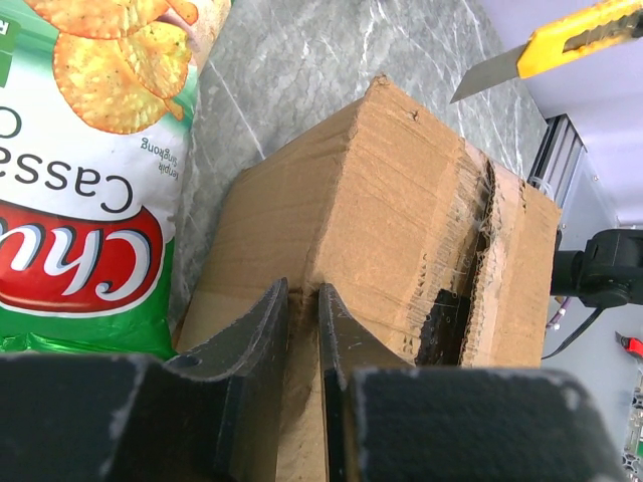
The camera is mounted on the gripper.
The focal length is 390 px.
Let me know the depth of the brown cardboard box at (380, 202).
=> Seen from the camera, the brown cardboard box at (380, 202) lies at a depth of 164 millimeters.
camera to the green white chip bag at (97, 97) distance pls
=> As far as I can tell, the green white chip bag at (97, 97) is 185 millimeters from the camera.
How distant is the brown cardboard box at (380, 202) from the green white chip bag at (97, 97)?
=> The segment joining the green white chip bag at (97, 97) and the brown cardboard box at (380, 202) has a length of 143 millimeters.
